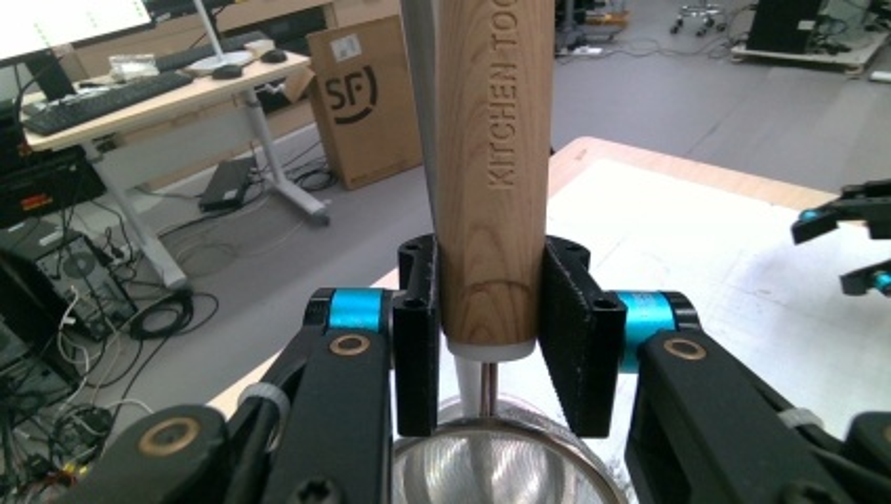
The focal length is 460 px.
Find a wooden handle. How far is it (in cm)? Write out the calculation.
Location: (496, 32)
Edge pixels: (438, 180), (545, 180)
Apparent size = 545 - 438 = 107 px
True size ~ 2.1 cm
Depth = focal length * true size / apparent size = 460 * 2.1 / 107 = 9.0 cm
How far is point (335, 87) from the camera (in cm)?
177.6
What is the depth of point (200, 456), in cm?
5.0
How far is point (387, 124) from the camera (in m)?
1.972
